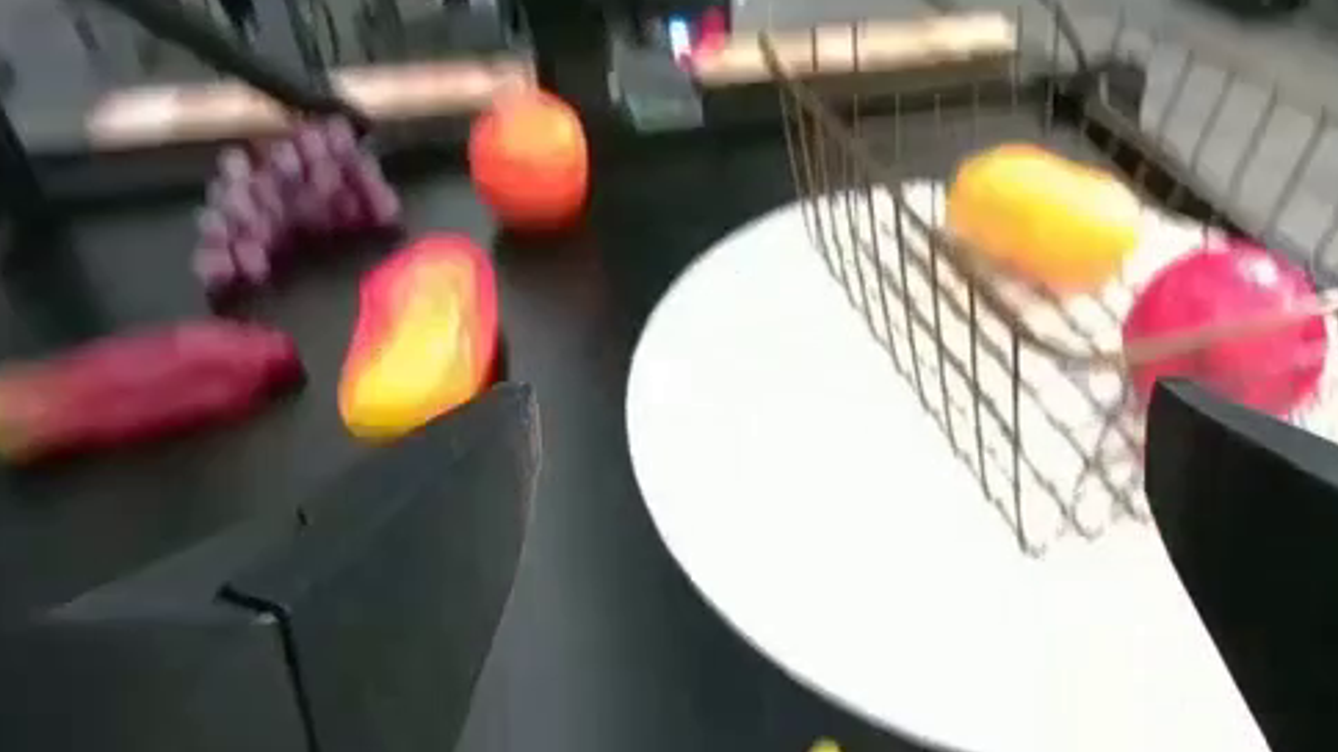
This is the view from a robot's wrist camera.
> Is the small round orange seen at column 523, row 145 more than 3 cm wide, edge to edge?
yes
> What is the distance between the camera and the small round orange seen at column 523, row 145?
Around 507 mm.
